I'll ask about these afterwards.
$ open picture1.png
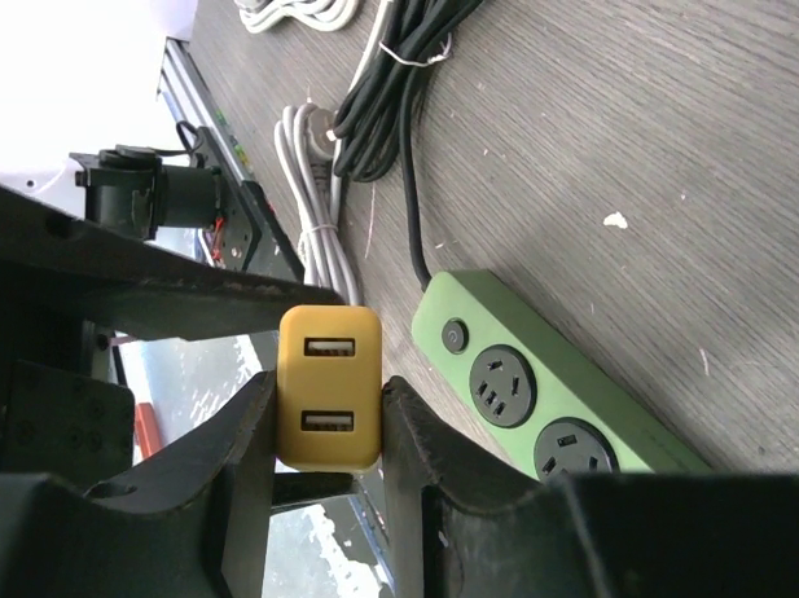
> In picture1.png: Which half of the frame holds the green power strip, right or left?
right
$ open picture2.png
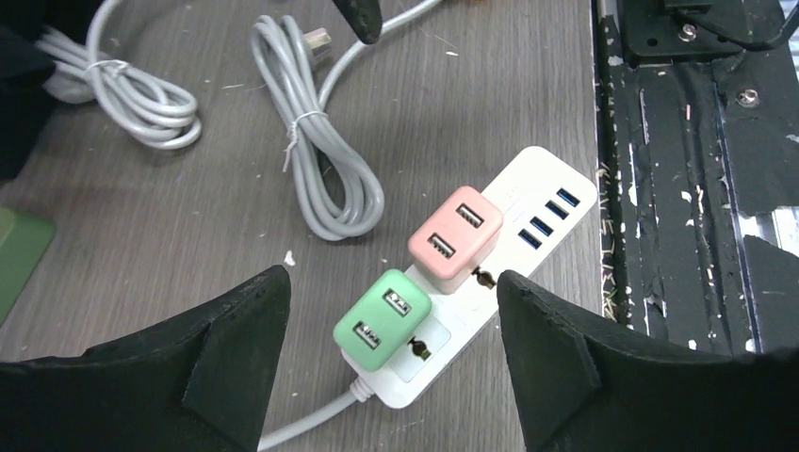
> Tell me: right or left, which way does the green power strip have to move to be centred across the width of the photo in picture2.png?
right
